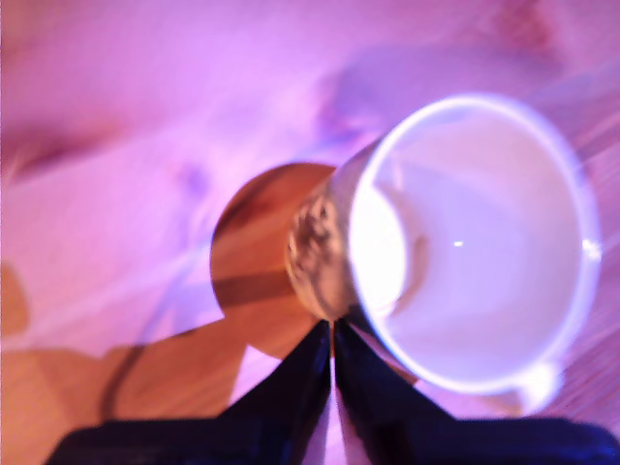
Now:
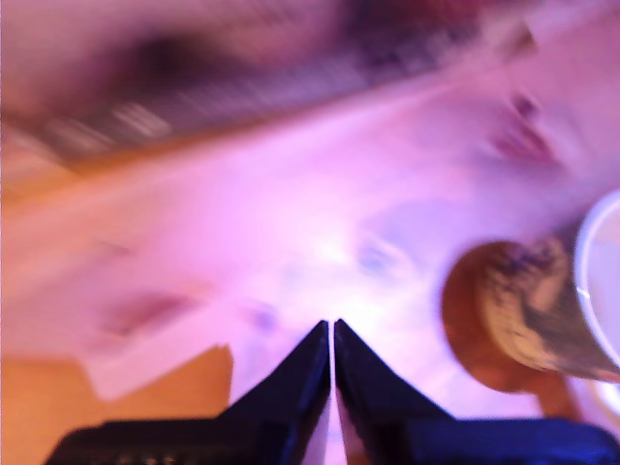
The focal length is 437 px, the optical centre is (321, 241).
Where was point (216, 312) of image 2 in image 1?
[139, 151]
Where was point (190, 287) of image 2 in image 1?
[104, 112]
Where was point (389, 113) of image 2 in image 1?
out of view
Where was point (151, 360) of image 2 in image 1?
[44, 201]
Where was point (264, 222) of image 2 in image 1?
[214, 45]
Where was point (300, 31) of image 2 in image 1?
out of view
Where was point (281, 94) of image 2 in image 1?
out of view
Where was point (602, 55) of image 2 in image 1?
out of view
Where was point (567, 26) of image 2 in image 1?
out of view
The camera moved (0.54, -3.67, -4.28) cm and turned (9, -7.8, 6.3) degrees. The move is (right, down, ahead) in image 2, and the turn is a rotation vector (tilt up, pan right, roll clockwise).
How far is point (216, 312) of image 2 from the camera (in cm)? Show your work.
In image 1: (139, 151)
Lens distortion: small
With the camera's turn undone = (139, 151) rotated by (-9, 7.8, -6.3) degrees = (203, 239)
Parallax in y = 239 − 312 = -73 px
Pixels from centre = 239 − 241 = -2 px
Depth = (focal length × move down − pixels from centre × move ahead) / parallax = (437 × (-3.67) − (-2) × (-4.28)) / (-73) = (-1603.79 − 8.56) / (-73) = -1612.35 / (-73) = 22.1 cm
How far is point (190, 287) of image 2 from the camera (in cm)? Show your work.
In image 1: (104, 112)
Lens distortion: small
With the camera's turn undone = (104, 112) rotated by (-9, 7.8, -6.3) degrees = (171, 208)
Parallax in y = 208 − 287 = -79 px
Pixels from centre = 208 − 241 = -33 px
Depth = (focal length × move down − pixels from centre × move ahead) / parallax = (437 × (-3.67) − (-33) × (-4.28)) / (-79) = (-1603.79 − 141.24) / (-79) = -1745.03 / (-79) = 22.1 cm
